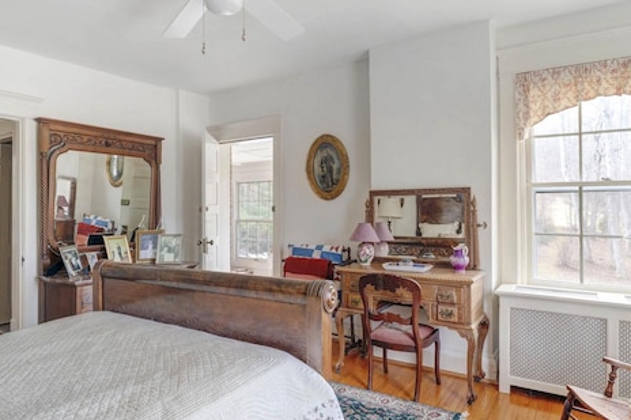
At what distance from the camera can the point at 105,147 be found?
3.72 metres

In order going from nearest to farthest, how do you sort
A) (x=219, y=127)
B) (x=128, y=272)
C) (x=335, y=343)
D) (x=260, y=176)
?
(x=128, y=272) → (x=335, y=343) → (x=219, y=127) → (x=260, y=176)

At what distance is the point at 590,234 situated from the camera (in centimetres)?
301

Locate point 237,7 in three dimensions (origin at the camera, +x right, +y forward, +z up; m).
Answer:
(-0.37, 1.93, 0.95)

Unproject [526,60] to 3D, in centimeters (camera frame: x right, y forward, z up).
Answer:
(155, 317, 110)

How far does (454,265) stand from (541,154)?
1.09m

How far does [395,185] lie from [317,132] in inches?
41.7

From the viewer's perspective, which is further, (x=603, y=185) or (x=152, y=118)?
(x=152, y=118)

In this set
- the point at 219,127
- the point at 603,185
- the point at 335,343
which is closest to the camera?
the point at 603,185

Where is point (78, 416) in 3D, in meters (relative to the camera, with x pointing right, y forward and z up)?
(-0.61, 1.00, -0.53)

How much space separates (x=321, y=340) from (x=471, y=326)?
1.51 metres

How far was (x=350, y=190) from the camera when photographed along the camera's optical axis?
385 centimetres

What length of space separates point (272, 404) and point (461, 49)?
2.82 metres

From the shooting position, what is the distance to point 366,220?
3543mm

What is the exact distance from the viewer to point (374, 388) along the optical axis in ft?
9.30

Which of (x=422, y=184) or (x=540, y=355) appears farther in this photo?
(x=422, y=184)

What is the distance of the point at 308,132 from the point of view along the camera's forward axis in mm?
4081

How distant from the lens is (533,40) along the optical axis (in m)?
3.14

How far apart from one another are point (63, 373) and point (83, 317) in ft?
2.45

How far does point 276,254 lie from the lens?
425 centimetres

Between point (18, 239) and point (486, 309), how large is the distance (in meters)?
3.78

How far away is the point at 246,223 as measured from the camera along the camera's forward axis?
683 cm

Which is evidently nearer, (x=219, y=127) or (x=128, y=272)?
(x=128, y=272)
